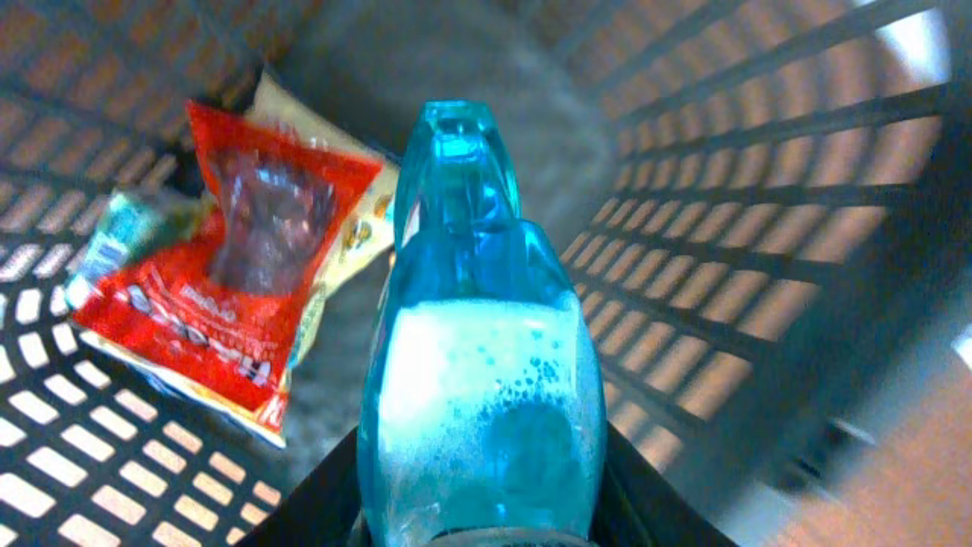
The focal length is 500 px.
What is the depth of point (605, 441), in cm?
7.6
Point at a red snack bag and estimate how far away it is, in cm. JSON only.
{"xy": [193, 312], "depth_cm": 25.8}
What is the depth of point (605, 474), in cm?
7.6
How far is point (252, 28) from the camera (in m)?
0.270
